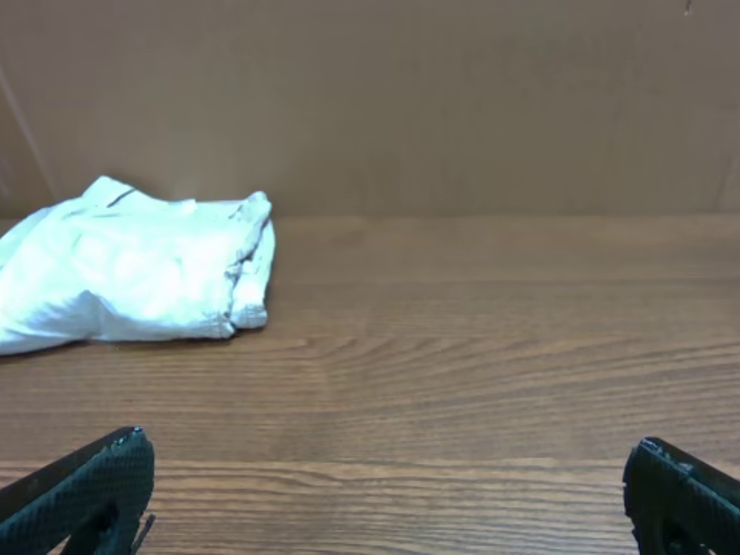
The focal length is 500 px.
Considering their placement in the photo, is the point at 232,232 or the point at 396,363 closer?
the point at 396,363

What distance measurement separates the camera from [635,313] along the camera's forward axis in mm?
415

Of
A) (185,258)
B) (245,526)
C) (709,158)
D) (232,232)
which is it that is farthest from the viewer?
(709,158)

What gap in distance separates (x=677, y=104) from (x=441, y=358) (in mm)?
404

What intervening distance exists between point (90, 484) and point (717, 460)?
1.085 feet

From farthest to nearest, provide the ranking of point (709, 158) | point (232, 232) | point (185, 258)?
point (709, 158) > point (232, 232) > point (185, 258)

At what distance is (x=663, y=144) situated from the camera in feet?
1.799

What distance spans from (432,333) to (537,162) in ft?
0.921

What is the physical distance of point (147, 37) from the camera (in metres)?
0.527

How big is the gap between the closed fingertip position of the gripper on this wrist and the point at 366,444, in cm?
22.6

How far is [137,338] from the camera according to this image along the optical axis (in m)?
0.404

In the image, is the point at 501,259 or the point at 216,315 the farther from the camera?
the point at 501,259

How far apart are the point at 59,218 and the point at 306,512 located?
0.415 m

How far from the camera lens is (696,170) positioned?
0.562 meters

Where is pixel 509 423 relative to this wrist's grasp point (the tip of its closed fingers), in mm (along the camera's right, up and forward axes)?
(87, -60, 223)

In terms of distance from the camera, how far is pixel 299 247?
0.552 meters

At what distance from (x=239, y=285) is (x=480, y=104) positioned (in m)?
0.324

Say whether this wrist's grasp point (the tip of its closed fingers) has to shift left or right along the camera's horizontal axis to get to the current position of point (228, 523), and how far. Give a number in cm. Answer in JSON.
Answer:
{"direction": "left", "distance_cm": 7.8}

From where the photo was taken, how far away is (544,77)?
20.51 inches

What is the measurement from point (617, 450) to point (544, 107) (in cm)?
38.1

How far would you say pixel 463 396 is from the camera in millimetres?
342

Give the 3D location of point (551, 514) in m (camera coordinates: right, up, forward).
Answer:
(0.097, -0.126, 0.261)

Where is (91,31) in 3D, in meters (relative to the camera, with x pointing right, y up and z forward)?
(-0.286, 0.254, 0.526)

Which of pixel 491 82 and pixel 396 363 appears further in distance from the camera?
pixel 491 82

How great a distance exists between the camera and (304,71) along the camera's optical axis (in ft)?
1.756

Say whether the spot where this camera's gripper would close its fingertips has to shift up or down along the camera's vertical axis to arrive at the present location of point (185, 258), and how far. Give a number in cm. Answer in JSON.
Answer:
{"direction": "up", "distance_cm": 5.0}

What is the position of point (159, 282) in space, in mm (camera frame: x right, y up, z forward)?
(-169, -4, 410)
